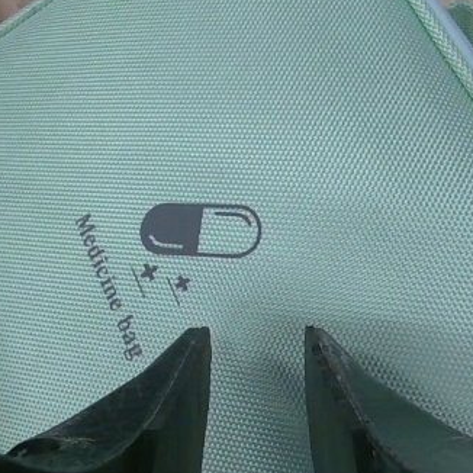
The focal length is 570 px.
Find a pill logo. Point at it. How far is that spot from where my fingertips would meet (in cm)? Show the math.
Where the fingertips would meet: at (254, 340), depth ≈ 14.9 cm
Pill logo: at (176, 229), depth ≈ 18.2 cm
Ahead = object depth − fingertip depth = 18.2 − 14.9 = 3.3 cm
Right of the fingertips ≈ -2.5 cm
Down from the fingertips ≈ -3.1 cm
Straight-line distance = √(ahead² + right² + down²) = √(3.3² + (-2.5)² + (-3.1)²) = 5.2 cm
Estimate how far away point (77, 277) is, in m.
0.189
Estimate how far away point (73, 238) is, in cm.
19.2
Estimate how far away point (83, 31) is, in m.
0.209
